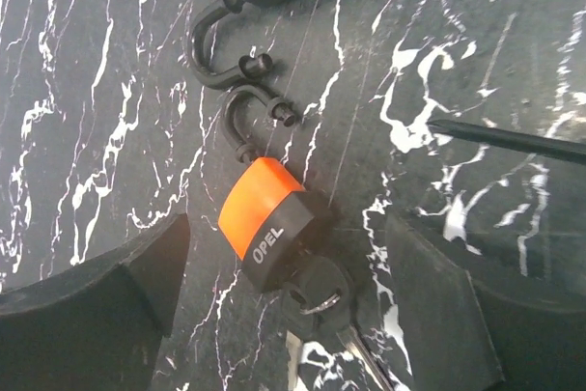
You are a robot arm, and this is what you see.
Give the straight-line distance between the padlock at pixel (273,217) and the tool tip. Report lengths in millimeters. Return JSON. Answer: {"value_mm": 21}
